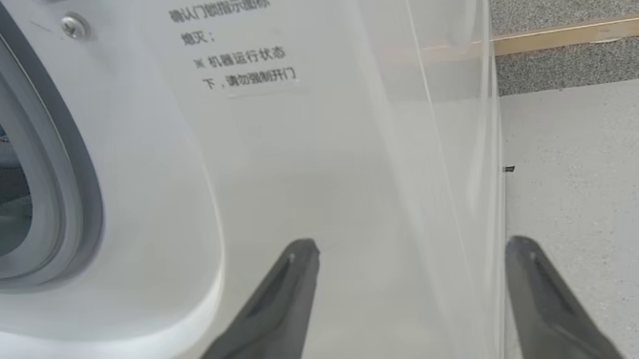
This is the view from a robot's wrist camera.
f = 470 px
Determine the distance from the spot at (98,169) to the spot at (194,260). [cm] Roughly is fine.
6 cm
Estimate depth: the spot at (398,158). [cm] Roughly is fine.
15 cm
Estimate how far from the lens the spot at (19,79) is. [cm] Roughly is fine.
19 cm
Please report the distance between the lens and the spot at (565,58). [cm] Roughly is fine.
73 cm
